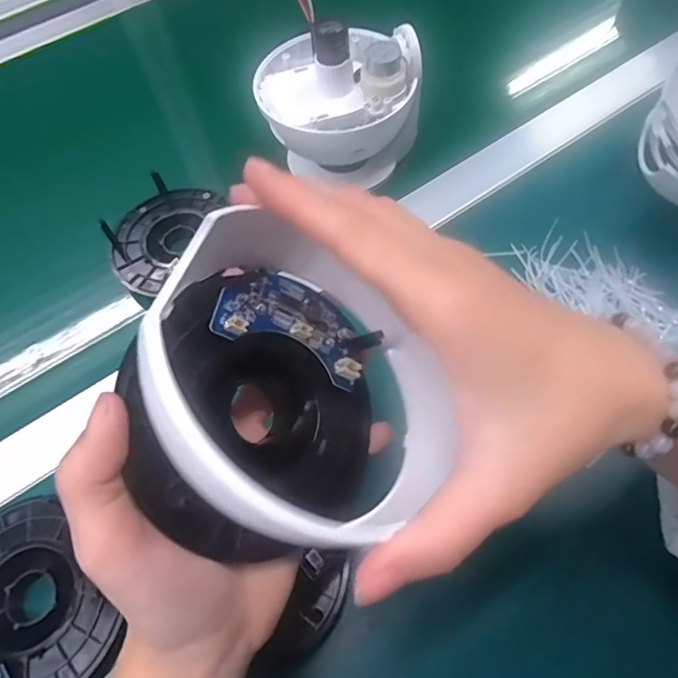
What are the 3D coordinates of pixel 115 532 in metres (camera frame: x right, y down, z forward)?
(-0.067, 0.058, 0.151)

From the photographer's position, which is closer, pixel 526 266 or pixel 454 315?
pixel 454 315

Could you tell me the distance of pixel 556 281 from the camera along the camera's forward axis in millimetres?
359

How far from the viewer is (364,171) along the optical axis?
431 mm

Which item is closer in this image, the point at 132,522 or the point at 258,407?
the point at 132,522

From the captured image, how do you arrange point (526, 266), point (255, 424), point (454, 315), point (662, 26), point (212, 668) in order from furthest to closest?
point (662, 26) > point (526, 266) > point (255, 424) > point (212, 668) > point (454, 315)

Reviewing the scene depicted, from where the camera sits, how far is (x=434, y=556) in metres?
0.135

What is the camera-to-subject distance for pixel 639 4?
612mm

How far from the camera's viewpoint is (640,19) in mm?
621

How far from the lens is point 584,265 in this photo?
36.4 centimetres

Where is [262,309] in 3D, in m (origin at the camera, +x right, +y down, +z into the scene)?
(-0.029, -0.012, 0.192)

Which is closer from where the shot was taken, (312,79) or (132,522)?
(132,522)

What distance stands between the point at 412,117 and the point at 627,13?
1.457ft

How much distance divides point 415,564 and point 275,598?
0.261 ft

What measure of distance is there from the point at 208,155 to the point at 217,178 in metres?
0.040

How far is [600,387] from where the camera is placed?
5.84 inches

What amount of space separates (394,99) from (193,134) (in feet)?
1.645

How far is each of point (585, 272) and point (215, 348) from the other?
286 mm

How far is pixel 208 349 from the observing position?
18.5 centimetres

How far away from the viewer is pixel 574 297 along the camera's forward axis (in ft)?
1.149

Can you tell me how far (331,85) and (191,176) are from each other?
52.7cm

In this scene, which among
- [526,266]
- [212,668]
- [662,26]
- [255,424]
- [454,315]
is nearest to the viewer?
[454,315]

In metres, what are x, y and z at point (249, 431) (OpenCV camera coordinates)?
(-0.038, 0.039, 0.212)
